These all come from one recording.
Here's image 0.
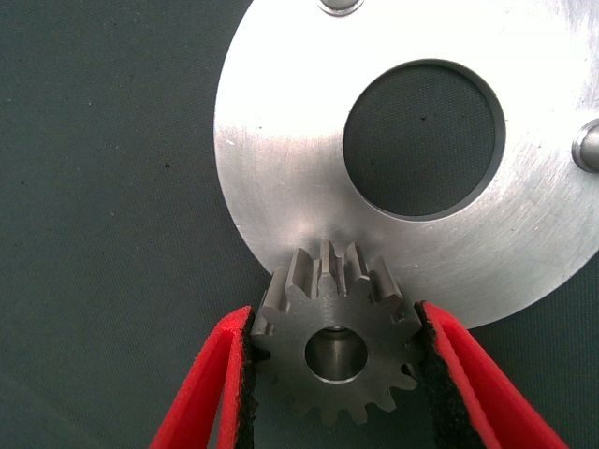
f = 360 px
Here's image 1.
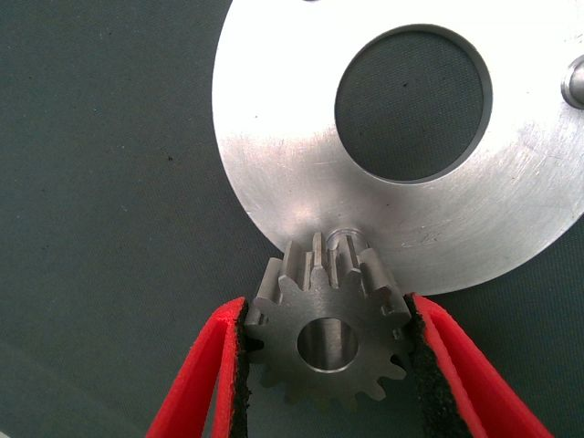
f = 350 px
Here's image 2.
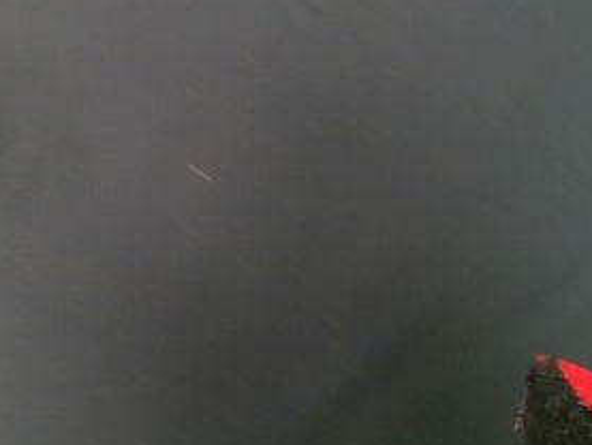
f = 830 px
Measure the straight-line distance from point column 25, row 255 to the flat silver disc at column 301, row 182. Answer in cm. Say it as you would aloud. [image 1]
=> thirteen centimetres
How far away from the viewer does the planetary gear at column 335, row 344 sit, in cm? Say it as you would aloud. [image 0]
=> nine centimetres
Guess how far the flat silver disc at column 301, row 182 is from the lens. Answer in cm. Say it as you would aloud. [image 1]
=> thirteen centimetres
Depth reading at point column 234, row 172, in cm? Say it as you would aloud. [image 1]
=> thirteen centimetres
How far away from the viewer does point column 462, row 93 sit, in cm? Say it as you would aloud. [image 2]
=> twenty-one centimetres
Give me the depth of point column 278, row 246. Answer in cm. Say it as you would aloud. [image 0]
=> thirteen centimetres
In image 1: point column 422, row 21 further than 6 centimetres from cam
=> yes
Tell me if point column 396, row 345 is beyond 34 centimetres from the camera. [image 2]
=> no
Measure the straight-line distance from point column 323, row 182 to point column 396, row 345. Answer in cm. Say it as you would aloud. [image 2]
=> five centimetres
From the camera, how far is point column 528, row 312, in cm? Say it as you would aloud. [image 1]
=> fourteen centimetres
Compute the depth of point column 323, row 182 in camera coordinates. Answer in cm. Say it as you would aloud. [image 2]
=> twenty-one centimetres
